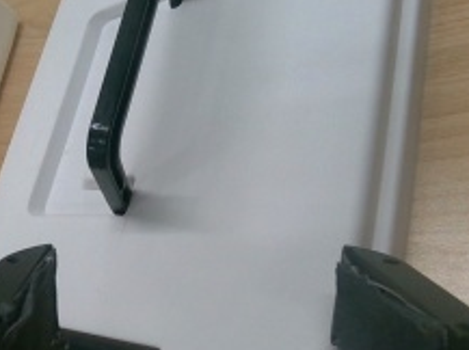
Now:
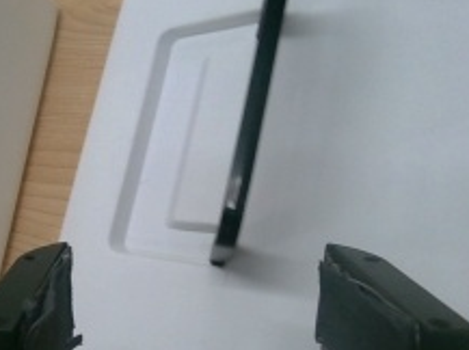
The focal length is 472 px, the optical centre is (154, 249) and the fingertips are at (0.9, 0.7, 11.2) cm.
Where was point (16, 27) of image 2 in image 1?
out of view
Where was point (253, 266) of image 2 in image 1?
[150, 210]
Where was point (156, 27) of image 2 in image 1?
[88, 10]
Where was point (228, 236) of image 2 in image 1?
[113, 177]
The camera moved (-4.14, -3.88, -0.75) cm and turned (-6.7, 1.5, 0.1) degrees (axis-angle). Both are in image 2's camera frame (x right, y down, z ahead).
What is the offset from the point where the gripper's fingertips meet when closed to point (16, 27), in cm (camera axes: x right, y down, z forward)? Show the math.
Match in image 1: out of view, so can't triangulate
Depth: about 28.6 cm
Right of the camera: about -8.5 cm
Down from the camera: about -13.6 cm
From the fingertips = (right, down, depth) - fingertips = (-8.5, -13.6, 28.6) - (0.9, 0.7, 11.2) = (-9.4, -14.3, 17.4) cm
Between the fingers? no
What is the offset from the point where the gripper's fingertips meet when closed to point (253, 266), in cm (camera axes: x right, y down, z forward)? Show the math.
Match in image 1: (150, 210)
Lens distortion: small
Corrected for the turn = (150, 210) rotated by (6.7, -1.5, -0.1) degrees = (137, 154)
Disparity in x = 137 - 253 = -116 px
Pixels from centre = 137 - 154 = -17 px
Depth = (focal length * move right - pixels from centre * move ahead) / disparity = (472 * (-4.14) - (-17) * (-0.75)) / (-116) = (-1954.08 - 12.75) / (-116) = -1966.83 / (-116) = 17.0 cm
Right of the camera = (x - centre x) * depth / focal length = (253 - 154) * 17.0 / 472 = 3.6 cm
Down from the camera = (y - centre y) * depth / focal length = (266 - 249) * 17.0 / 472 = 0.6 cm
From the fingertips = (right, down, depth) - fingertips = (3.6, 0.6, 17.0) - (0.9, 0.7, 11.2) = (2.7, -0.1, 5.8) cm
Between the fingers? no
